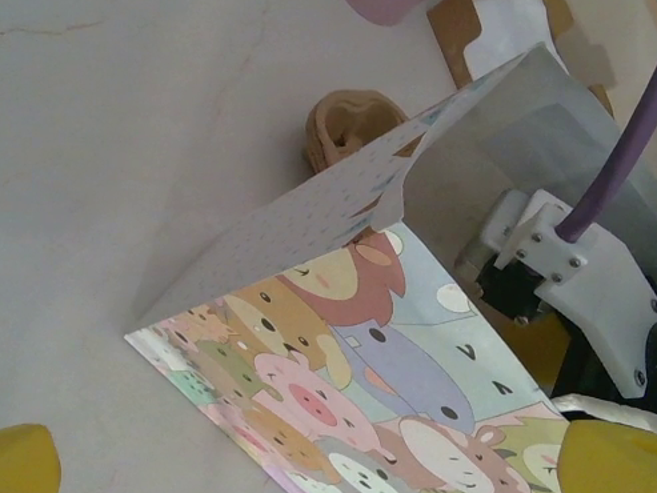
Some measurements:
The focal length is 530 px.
the surface at x=380, y=11–the printed bag seen at x=379, y=441 distance: 46 centimetres
the surface at x=244, y=164-the printed bag seen at x=379, y=441 closer to camera: the printed bag seen at x=379, y=441
measured depth of the surface at x=165, y=20: 41 centimetres
camera-to-surface at x=380, y=11 distance: 54 centimetres
